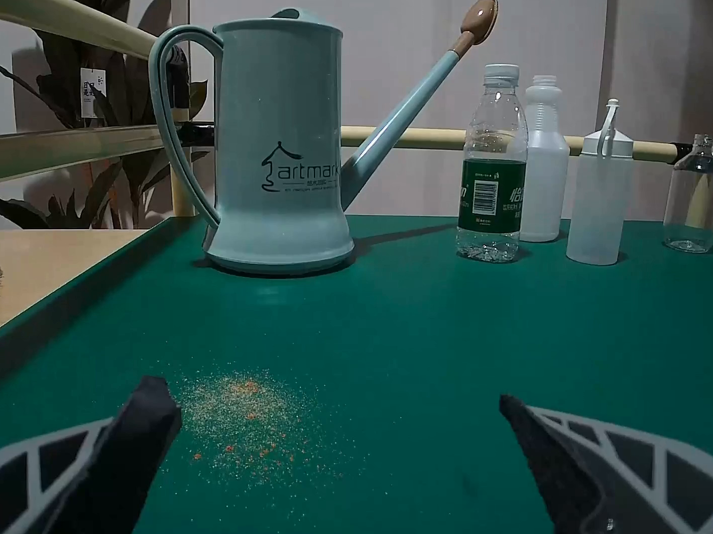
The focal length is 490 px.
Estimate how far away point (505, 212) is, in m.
0.46
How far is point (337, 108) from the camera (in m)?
0.42
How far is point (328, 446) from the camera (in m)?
0.20
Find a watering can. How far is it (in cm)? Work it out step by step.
Location: (283, 188)
Edge pixels: (322, 21), (336, 264)
Apparent size = √((336 − 322)² + (264 − 21)²) = 243 px
Physical size ≈ 19.9 cm
Depth = focal length × physical size / apparent size = 490 × 19.9 / 243 = 40.1 cm
